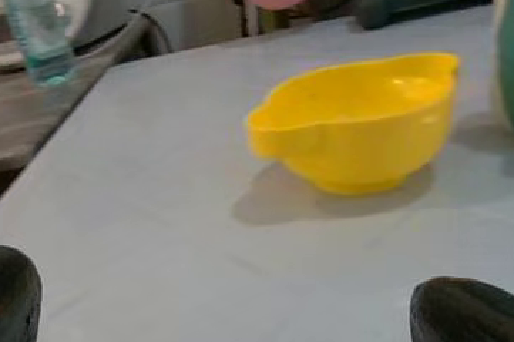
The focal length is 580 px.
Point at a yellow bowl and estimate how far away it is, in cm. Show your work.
Position in the image: (356, 127)
Opposite edges: (250, 144), (452, 114)
Size in the image = sqrt((452 - 250)^2 + (144 - 114)^2) = 204 px
Physical size ≈ 10.7 cm
Depth = focal length * physical size / size in the image = 580 * 10.7 / 204 = 30.4 cm
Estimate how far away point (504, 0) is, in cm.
32.0
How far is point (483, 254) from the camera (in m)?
0.264
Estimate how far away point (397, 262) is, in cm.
27.3
